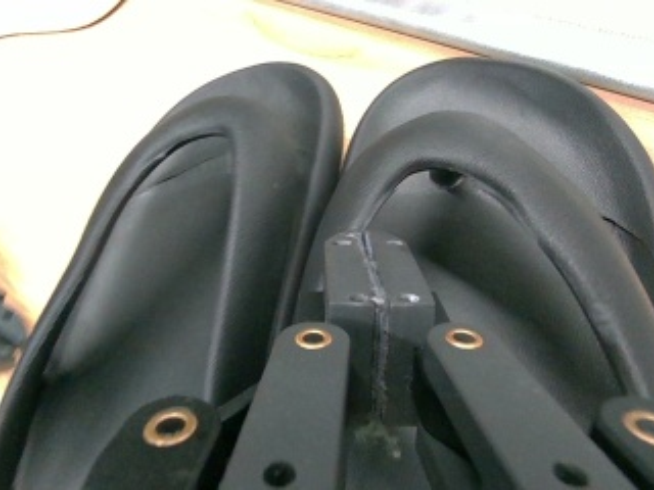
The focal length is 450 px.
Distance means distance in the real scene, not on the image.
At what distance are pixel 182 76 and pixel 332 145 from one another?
138 millimetres

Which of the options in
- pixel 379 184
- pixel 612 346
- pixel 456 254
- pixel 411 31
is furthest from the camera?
pixel 411 31

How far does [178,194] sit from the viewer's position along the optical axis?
0.618 ft

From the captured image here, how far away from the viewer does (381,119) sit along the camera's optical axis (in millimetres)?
196

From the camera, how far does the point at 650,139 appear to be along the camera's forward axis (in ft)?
0.56

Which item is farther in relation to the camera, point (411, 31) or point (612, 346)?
point (411, 31)

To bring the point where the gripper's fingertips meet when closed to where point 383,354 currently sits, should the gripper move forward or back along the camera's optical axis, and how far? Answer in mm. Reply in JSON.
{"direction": "back", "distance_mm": 32}

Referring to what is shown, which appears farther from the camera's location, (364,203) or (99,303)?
(99,303)

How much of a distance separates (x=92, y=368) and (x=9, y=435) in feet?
0.11

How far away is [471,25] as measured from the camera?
0.717 feet

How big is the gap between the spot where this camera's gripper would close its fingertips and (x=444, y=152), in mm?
37

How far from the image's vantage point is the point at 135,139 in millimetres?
258

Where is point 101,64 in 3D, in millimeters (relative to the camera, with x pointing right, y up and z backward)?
(-158, 127, -309)

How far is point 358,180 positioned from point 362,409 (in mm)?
74

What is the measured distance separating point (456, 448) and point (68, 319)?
155 mm

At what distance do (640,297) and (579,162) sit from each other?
0.09 metres

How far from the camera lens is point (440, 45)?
0.23 metres

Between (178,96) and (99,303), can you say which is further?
(178,96)

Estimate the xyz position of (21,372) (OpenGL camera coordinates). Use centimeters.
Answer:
(-10.5, -4.4, -15.1)

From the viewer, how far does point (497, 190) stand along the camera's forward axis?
10.2 cm

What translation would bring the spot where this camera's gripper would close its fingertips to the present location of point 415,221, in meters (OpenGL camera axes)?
(0.024, 0.015, -0.053)

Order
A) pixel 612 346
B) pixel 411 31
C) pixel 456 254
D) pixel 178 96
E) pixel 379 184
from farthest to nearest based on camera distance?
pixel 178 96 → pixel 411 31 → pixel 456 254 → pixel 379 184 → pixel 612 346

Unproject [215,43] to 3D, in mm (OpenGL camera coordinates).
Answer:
(-71, 129, -282)

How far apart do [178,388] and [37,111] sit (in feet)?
0.86

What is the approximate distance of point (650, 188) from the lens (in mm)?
137

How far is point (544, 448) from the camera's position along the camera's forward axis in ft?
0.17

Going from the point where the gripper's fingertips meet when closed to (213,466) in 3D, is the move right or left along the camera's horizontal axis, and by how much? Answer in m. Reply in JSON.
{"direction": "left", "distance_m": 0.022}
